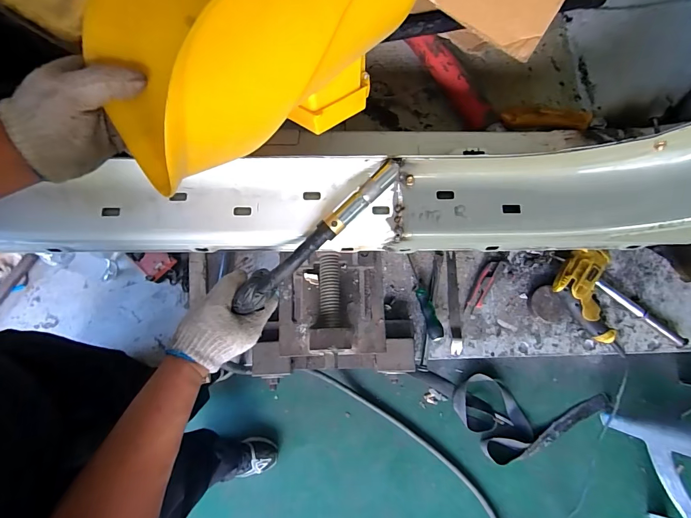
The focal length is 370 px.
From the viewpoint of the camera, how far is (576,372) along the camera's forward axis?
131.0cm

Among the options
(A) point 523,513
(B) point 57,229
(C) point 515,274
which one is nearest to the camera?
(B) point 57,229

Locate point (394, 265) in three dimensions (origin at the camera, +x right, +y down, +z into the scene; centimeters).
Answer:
(11.6, 1.5, 87.4)

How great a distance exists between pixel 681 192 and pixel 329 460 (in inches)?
48.17

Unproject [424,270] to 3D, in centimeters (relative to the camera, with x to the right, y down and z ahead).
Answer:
(18.5, 2.7, 86.8)

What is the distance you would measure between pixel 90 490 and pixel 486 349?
2.390 ft

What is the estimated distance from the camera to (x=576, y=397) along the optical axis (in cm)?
129.7

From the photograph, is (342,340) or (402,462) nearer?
(342,340)

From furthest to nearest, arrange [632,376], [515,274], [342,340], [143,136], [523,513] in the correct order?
[632,376] > [523,513] > [515,274] > [342,340] > [143,136]

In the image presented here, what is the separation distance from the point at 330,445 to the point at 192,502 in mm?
534

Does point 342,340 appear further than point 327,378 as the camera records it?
No

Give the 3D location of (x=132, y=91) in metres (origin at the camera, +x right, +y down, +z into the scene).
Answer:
(-0.197, -0.155, 0.344)

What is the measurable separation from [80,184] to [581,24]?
2.516 ft

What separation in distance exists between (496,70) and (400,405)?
1061 millimetres

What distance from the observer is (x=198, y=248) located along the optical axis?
0.463 meters

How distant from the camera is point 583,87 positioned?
572mm

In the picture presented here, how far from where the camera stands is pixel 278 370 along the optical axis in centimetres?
75.9

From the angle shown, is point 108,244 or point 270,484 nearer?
point 108,244

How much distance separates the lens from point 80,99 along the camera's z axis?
32.3 centimetres

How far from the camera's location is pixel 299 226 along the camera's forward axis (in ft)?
1.363

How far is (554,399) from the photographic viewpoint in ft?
4.241

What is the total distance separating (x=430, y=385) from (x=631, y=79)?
1042 mm

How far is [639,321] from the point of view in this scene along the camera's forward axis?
840mm
